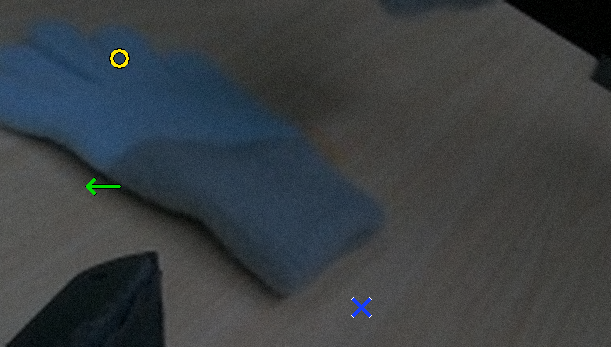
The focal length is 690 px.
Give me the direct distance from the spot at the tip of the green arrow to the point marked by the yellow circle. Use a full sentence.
The Euclidean distance from the spot at the tip of the green arrow to the point marked by the yellow circle measures 6.2 centimeters.

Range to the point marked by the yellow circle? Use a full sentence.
The distance between the lens and the point marked by the yellow circle is 25.4 centimeters.

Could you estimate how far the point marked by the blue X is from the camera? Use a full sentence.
The camera sees the point marked by the blue X at a depth of 21.0 centimeters.

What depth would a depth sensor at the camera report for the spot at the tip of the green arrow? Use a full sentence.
The distance from the camera to the spot at the tip of the green arrow is 21.0 centimeters.

